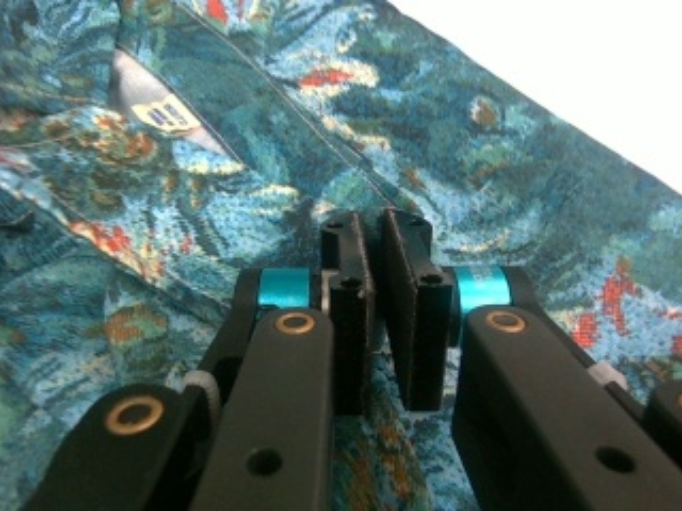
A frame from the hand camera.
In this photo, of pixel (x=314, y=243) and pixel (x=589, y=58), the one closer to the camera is pixel (x=314, y=243).
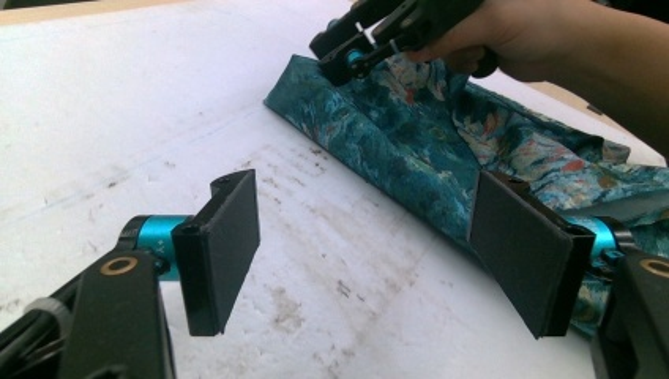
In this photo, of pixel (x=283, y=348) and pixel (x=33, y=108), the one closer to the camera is pixel (x=283, y=348).
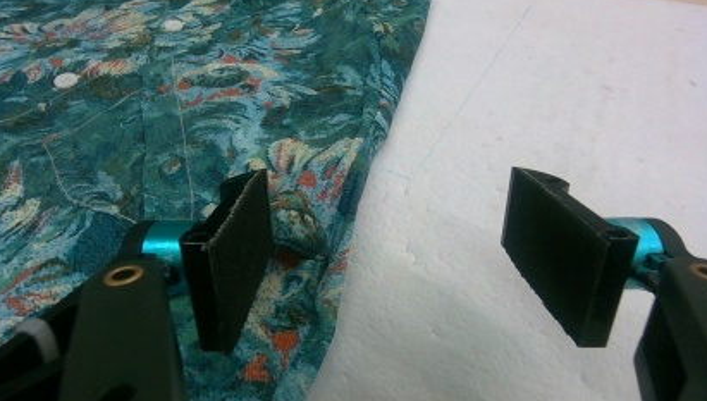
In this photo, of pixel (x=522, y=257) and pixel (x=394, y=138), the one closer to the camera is pixel (x=522, y=257).
